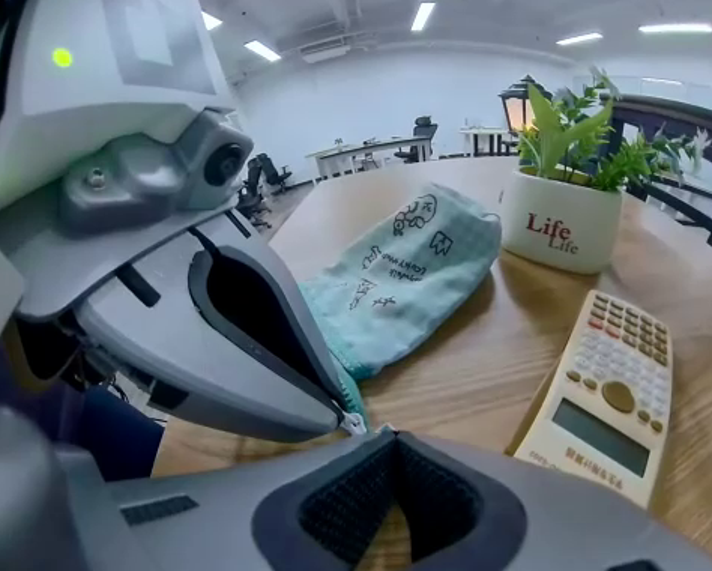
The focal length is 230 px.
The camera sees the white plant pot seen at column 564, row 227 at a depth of 14 cm.
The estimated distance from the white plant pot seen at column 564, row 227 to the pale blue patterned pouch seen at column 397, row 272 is 15 cm.
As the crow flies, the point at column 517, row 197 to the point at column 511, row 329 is 13 cm.
